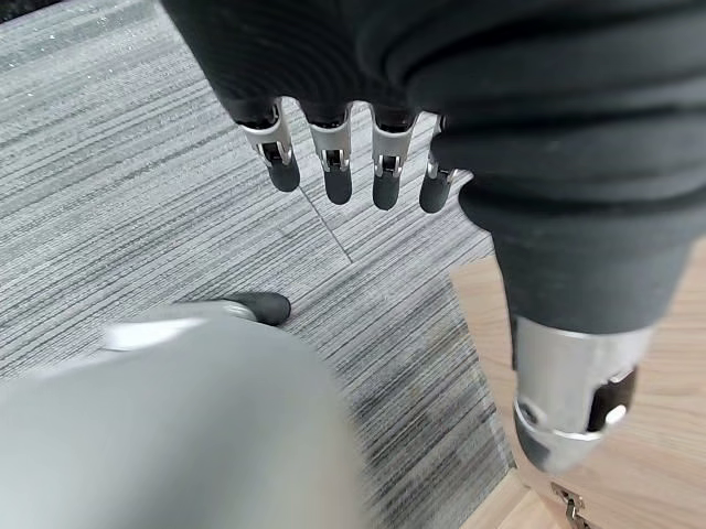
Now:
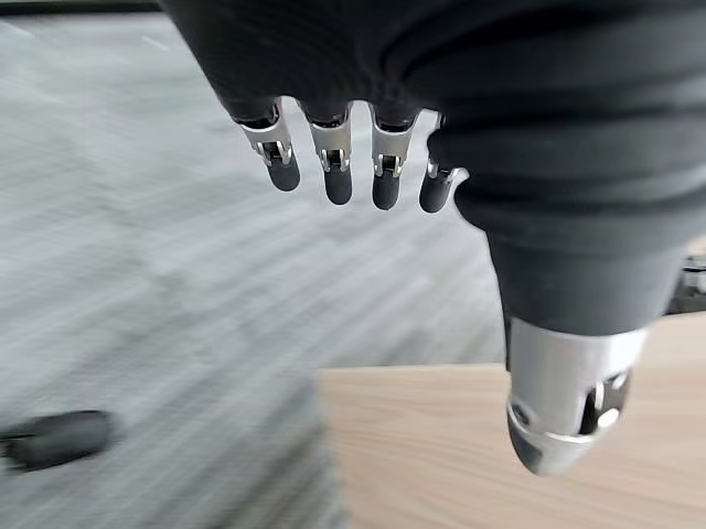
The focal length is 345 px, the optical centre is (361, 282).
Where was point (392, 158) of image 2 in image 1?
on the gripper
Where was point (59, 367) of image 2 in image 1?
[243, 259]
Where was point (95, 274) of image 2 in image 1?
[259, 184]
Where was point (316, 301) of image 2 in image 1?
hidden
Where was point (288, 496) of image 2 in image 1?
[435, 385]
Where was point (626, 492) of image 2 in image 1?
out of view
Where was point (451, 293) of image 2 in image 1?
hidden
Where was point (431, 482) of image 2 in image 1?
hidden
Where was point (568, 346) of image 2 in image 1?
on the gripper
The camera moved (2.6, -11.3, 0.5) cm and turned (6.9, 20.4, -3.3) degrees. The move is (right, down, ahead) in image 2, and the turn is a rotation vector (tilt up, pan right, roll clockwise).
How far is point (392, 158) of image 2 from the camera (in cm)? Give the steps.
In image 1: it moves with the camera, so can't triangulate
Estimated depth ≈ 15.9 cm
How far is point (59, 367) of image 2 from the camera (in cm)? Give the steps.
In image 1: (243, 259)
Lens distortion: small
Without the rotation = (243, 259) rotated by (-6.9, -20.4, 3.3) degrees = (80, 288)
Disparity in y = 288 - 367 = -79 px
Pixels from centre = 288 - 282 = 6 px
Depth = (focal length * move down - pixels from centre * move ahead) / disparity = (345 * (-11.3) - 6 * 0.5) / (-79) = (-3898.5 - 3) / (-79) = -3901.5 / (-79) = 49.4 cm
